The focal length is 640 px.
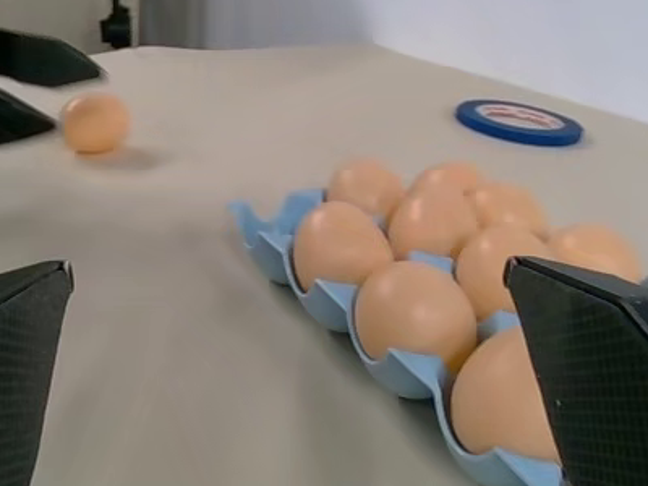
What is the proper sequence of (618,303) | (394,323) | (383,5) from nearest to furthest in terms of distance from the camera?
(618,303) < (394,323) < (383,5)

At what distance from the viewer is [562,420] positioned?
3.53 inches

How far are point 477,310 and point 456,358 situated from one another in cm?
3.0

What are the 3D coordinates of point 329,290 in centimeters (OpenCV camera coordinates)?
(0.2, 1.8, 24.4)

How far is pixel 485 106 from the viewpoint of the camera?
66.0cm

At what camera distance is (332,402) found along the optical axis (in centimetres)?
23.5

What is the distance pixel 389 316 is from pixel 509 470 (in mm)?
61

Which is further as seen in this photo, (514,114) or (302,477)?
(514,114)

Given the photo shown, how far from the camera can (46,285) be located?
90 millimetres

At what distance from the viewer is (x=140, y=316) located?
0.868 feet

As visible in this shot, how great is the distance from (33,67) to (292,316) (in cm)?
21.4

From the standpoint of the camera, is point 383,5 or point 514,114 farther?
point 383,5

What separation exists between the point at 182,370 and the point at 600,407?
0.182m

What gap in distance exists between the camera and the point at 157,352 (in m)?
0.245

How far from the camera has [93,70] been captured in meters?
0.365

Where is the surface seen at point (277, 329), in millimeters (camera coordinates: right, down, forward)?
(-20, 37, 272)

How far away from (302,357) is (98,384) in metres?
0.080

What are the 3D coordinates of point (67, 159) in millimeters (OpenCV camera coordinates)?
(-172, -56, 414)

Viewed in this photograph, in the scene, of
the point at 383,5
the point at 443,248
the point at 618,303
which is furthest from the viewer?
the point at 383,5

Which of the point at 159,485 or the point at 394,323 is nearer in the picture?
the point at 159,485

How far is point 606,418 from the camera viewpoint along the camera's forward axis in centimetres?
7.9

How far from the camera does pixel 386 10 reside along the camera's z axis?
0.893m

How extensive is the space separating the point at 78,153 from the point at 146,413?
0.881 ft
